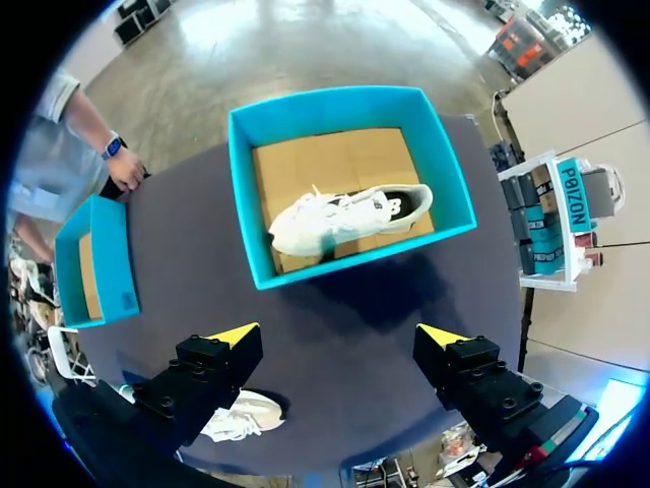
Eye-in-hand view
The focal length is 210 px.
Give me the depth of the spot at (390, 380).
About 433 millimeters.
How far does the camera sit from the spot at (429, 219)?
About 456 millimeters.
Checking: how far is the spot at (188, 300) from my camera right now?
About 382 millimeters.
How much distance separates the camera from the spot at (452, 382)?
About 65 millimeters.
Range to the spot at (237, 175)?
About 274 millimeters.
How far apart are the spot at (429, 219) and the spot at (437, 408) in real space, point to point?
About 536 millimeters.
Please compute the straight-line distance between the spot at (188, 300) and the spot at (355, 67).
About 2013 millimeters.
